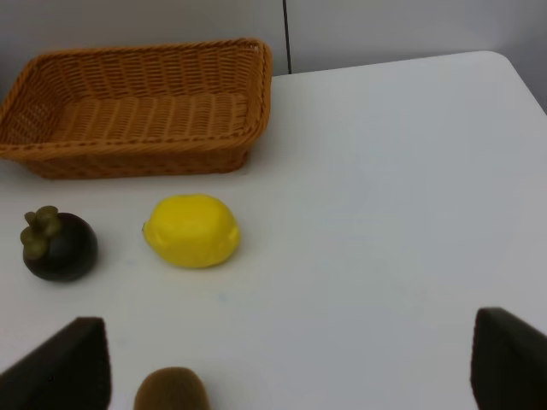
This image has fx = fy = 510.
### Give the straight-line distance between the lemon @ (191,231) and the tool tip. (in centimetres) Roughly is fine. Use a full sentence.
The lemon @ (191,231) lies roughly 32 centimetres from the fingertips.

